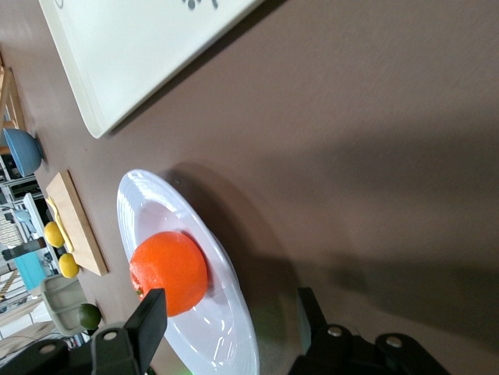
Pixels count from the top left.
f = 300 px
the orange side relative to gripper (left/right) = Left
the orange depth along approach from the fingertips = 8.1 centimetres
